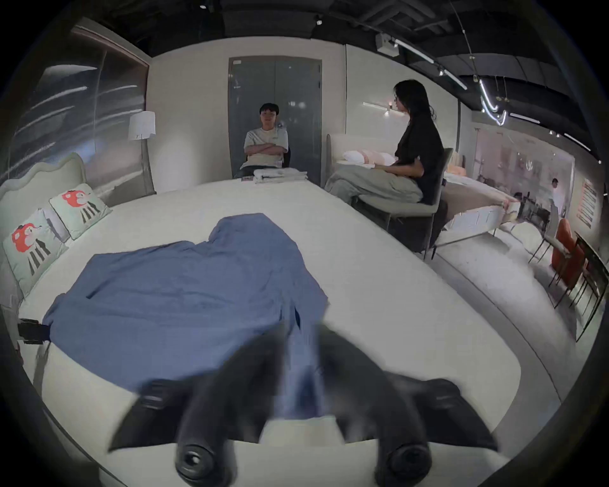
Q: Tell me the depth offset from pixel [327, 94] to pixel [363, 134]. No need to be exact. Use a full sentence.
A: With pixel [327, 94] set to zero depth, pixel [363, 134] sits at 0.5 m.
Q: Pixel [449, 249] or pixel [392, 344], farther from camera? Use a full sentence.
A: Ranking pixel [449, 249] and pixel [392, 344] by depth, the farther comes out as pixel [449, 249].
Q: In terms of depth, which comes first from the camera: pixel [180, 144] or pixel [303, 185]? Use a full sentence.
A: Checking pixel [180, 144] against pixel [303, 185], the one with less depth is pixel [303, 185].
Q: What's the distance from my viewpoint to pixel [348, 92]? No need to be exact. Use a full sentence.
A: Pixel [348, 92] appears at a camera distance of 2.2 m.
